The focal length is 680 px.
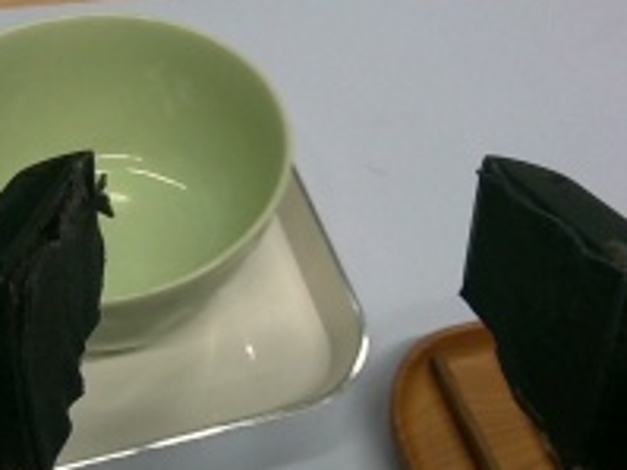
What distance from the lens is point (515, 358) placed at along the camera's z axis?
0.095 meters

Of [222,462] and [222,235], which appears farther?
[222,235]

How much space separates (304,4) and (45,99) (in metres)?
0.176

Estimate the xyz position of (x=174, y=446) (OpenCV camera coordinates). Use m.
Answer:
(-0.042, 0.064, 0.207)

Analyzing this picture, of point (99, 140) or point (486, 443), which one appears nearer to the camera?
point (486, 443)

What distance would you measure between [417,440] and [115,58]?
0.165m

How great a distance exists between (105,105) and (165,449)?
12.5 centimetres

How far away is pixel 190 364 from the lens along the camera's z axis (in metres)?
0.228

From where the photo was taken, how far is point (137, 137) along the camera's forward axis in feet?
0.843

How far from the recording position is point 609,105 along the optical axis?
34.8cm

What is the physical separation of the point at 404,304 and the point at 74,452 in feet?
0.410

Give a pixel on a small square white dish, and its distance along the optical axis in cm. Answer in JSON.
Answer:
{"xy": [266, 351], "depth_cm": 23.6}

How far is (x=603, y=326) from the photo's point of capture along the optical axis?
78 mm

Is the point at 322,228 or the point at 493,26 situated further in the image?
the point at 493,26

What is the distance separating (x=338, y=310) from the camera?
0.241m

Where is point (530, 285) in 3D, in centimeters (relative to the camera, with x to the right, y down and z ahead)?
(2.7, 0.6, 9.1)

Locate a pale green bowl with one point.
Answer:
(96,140)

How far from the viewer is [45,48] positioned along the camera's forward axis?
22.8cm

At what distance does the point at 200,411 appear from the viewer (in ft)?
0.718
